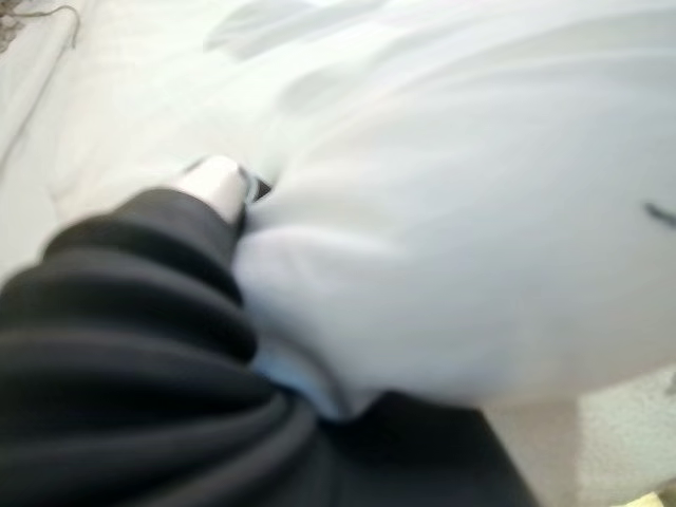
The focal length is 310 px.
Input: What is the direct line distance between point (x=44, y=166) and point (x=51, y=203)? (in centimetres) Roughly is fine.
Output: 6 cm
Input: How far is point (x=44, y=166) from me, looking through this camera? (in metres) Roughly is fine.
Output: 0.30 m
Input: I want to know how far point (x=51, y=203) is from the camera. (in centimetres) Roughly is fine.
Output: 28 cm
